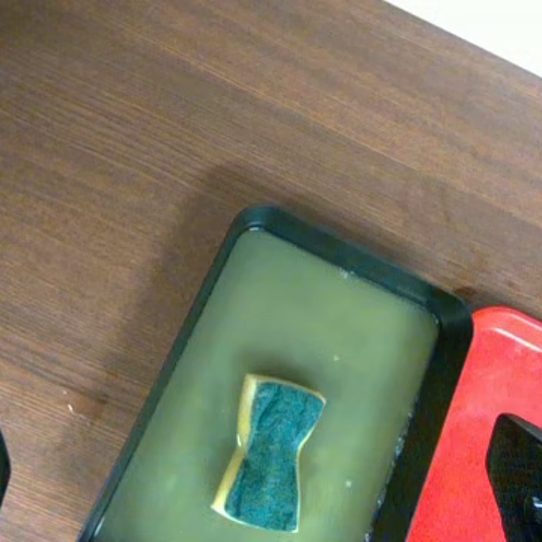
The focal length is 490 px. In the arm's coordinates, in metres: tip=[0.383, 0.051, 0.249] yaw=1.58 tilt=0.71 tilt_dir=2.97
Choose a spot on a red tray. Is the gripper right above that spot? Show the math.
Red tray: at (536, 375)
Going straight down, the gripper lands at: (191, 405)
Error right in the image ≈ 0.273 m
Error up in the image ≈ 0.023 m
Image right, in the arm's axes = (cos(yaw), sin(yaw)) = (cos(1.58), sin(1.58)) = (-0.009, 1.000)
Image up, in the arm's axes = (-sin(yaw), cos(yaw)) = (-1.000, -0.009)
Move = error right · image right + error up · image up = 0.273 · (-0.009, 1.000) + 0.023 · (-1.000, -0.009) = (-0.025, 0.273) m
Goal = tip + move = (0.383, 0.051) + (-0.025, 0.273) = (0.358, 0.324) m
Distance to move = √((-0.025)² + 0.273²) = 0.274 m
Lined up (within 0.02 m)? 0.274 ≥ 0.02, so no
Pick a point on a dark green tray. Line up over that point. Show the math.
Dark green tray: at (268, 219)
Going straight down, the gripper lands at: (191, 405)
Error right in the image ≈ 0.051 m
Error up in the image ≈ 0.134 m
Image right, in the arm's axes = (cos(yaw), sin(yaw)) = (cos(1.58), sin(1.58)) = (-0.009, 1.000)
Image up, in the arm's axes = (-sin(yaw), cos(yaw)) = (-1.000, -0.009)
Move = error right · image right + error up · image up = 0.051 · (-0.009, 1.000) + 0.134 · (-1.000, -0.009) = (-0.134, 0.050) m
Goal = tip + move = (0.383, 0.051) + (-0.134, 0.050) = (0.249, 0.101) m
Distance to move = √((-0.134)² + 0.050²) = 0.143 m
Lined up before moving (within 0.02 m)? 0.143 ≥ 0.02, so no
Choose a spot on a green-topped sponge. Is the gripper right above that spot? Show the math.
Green-topped sponge: at (282, 407)
Going straight down, the gripper lands at: (191, 405)
Error right in the image ≈ 0.059 m
Error up in the image ≈ -0.001 m
Image right, in the arm's axes = (cos(yaw), sin(yaw)) = (cos(1.58), sin(1.58)) = (-0.009, 1.000)
Image up, in the arm's axes = (-sin(yaw), cos(yaw)) = (-1.000, -0.009)
Move = error right · image right + error up · image up = 0.059 · (-0.009, 1.000) + (-0.001) · (-1.000, -0.009) = (0.000, 0.059) m
Goal = tip + move = (0.383, 0.051) + (0.000, 0.059) = (0.383, 0.110) m
Distance to move = √(0.000² + 0.059²) = 0.059 m
Lined up (within 0.02 m)? 0.059 ≥ 0.02, so no
